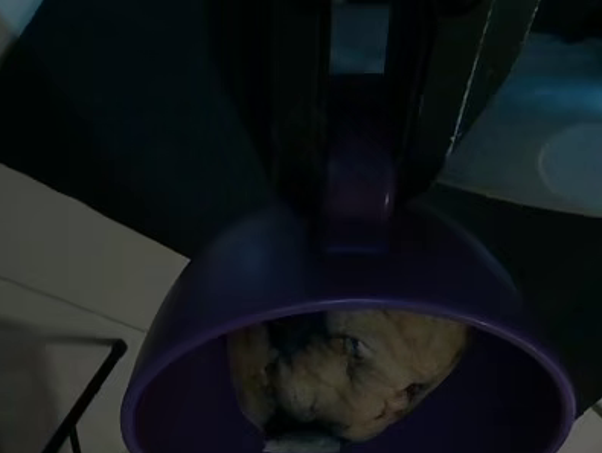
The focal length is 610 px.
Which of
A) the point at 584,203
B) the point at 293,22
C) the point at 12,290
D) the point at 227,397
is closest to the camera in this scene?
the point at 293,22

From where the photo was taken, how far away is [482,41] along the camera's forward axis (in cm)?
7.0

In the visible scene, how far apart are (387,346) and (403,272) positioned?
3.6cm

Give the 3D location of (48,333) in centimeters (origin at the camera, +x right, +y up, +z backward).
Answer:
(-40.7, -17.1, -94.5)

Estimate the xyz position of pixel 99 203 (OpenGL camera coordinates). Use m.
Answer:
(-0.289, 0.032, -0.861)

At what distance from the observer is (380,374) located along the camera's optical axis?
0.400ft

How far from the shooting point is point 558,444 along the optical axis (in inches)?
4.74

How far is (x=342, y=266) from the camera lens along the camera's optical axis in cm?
8.8

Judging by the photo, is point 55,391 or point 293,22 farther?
point 55,391

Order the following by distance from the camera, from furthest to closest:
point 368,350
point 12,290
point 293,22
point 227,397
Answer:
point 12,290, point 227,397, point 368,350, point 293,22

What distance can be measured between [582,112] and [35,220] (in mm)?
759

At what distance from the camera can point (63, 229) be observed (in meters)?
0.863

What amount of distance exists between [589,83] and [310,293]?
24.4 cm

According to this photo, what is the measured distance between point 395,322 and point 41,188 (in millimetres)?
802

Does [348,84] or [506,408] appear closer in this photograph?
[348,84]

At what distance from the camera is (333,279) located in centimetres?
8.6

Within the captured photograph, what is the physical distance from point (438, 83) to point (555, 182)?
9.93 inches

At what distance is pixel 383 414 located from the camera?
5.10 inches

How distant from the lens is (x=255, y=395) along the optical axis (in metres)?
0.136

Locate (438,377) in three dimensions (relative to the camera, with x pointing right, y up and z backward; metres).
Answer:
(0.029, -0.033, -0.128)

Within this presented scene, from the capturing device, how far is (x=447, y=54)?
71 millimetres

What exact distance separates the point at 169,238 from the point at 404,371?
0.832m

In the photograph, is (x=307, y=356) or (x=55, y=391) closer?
(x=307, y=356)
